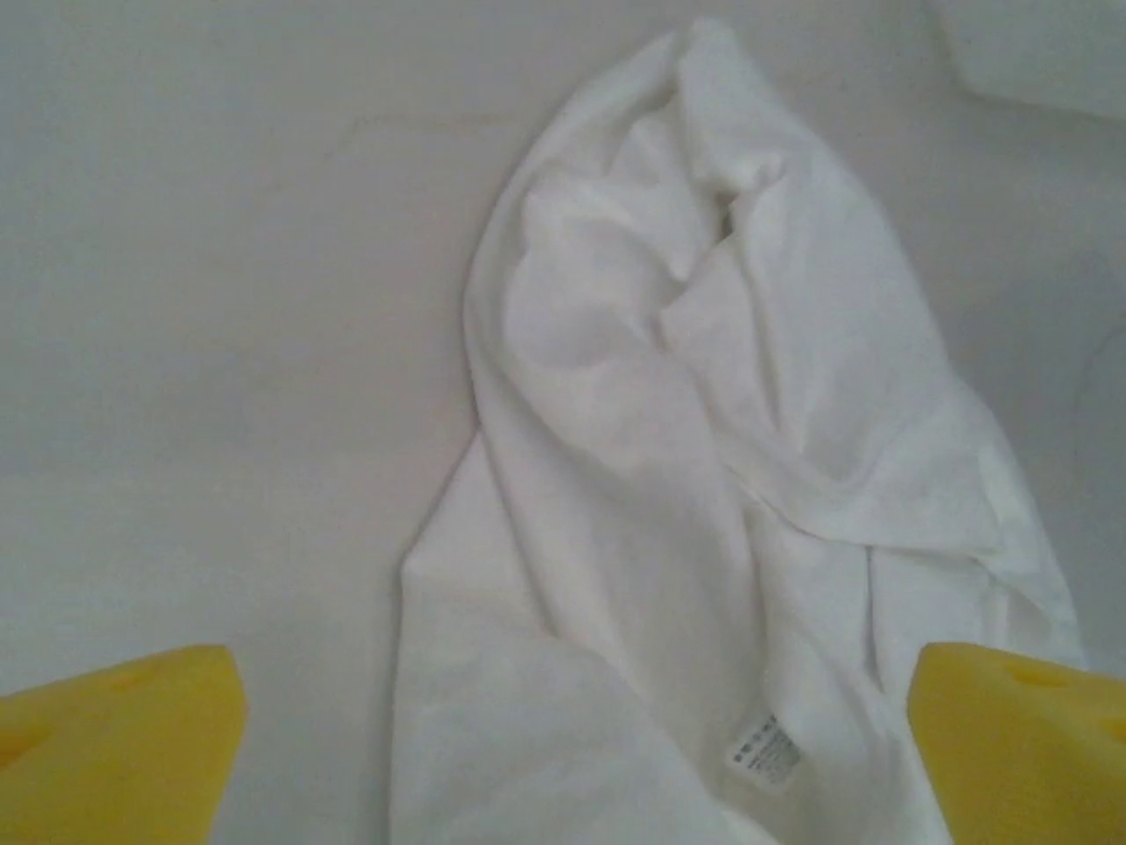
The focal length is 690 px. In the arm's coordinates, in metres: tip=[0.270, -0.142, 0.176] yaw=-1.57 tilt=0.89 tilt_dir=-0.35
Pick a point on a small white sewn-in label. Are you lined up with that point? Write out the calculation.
Small white sewn-in label: pixel (764, 756)
Going straight down, the gripper lands at: (393, 686)
Error right in the image ≈ 0.127 m
Error up in the image ≈ -0.023 m
Image right, in the arm's axes = (cos(yaw), sin(yaw)) = (cos(-1.57), sin(-1.57)) = (0.001, -1.000)
Image up, in the arm's axes = (-sin(yaw), cos(yaw)) = (1.000, 0.001)
Move = error right × image right + error up × image up = 0.127 × (0.001, -1.000) + (-0.023) × (1.000, 0.001) = (-0.023, -0.127) m
New position = tip + move = (0.270, -0.142) + (-0.023, -0.127) = (0.247, -0.269) m
Length of the move = √((-0.023)² + (-0.127)²) = 0.129 m
Lined up (within 0.02 m)? 0.129 ≥ 0.02, so no
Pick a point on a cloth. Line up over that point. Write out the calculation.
Cloth: pixel (732, 492)
Going straight down, the gripper lands at: (393, 686)
Error right in the image ≈ 0.118 m
Error up in the image ≈ 0.070 m
Image right, in the arm's axes = (cos(yaw), sin(yaw)) = (cos(-1.57), sin(-1.57)) = (0.001, -1.000)
Image up, in the arm's axes = (-sin(yaw), cos(yaw)) = (1.000, 0.001)
Move = error right × image right + error up × image up = 0.118 × (0.001, -1.000) + 0.070 × (1.000, 0.001) = (0.070, -0.118) m
New position = tip + move = (0.270, -0.142) + (0.070, -0.118) = (0.340, -0.260) m
Length of the move = √(0.070² + (-0.118)²) = 0.137 m
Lined up to begin with (within 0.02 m)? 0.137 ≥ 0.02, so no
